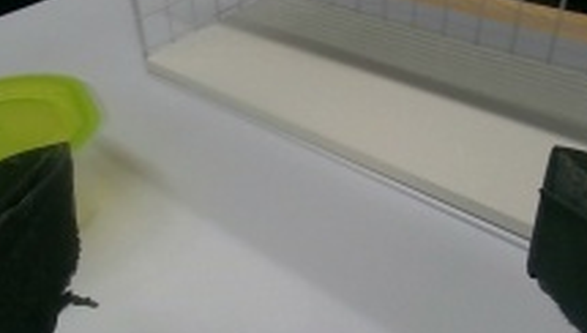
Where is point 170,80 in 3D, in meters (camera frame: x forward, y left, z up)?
(0.429, 0.091, 0.063)

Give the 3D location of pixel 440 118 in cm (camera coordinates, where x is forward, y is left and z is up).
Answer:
(36.0, -8.7, 2.9)

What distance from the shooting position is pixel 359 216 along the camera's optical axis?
316 millimetres

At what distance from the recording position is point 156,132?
38.4 centimetres

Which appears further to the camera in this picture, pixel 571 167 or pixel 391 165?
pixel 391 165

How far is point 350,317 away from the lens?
26.5 cm

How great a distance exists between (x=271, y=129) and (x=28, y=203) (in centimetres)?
30.4

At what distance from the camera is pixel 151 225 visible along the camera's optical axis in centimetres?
31.3

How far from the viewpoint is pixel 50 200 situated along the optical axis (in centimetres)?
8.4

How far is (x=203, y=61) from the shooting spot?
428 millimetres

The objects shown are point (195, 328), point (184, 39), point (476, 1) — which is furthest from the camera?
point (476, 1)

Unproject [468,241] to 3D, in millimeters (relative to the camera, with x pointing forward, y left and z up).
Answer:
(300, -85, -37)

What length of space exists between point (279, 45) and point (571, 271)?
1.220 feet

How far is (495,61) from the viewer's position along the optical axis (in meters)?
0.409

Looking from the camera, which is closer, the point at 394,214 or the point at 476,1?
the point at 394,214

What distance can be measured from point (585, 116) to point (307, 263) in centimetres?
19.1

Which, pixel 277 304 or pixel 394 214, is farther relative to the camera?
pixel 394 214

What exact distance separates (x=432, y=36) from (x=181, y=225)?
24.3 cm

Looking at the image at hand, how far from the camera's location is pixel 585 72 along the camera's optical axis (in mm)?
395

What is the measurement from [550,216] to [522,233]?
21.0cm

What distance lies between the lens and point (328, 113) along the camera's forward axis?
36.9cm

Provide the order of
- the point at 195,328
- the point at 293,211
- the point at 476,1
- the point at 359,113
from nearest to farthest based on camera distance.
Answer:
the point at 195,328 < the point at 293,211 < the point at 359,113 < the point at 476,1
